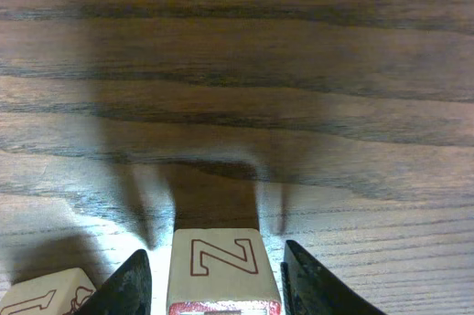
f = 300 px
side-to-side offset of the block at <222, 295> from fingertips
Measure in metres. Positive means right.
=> 0.004
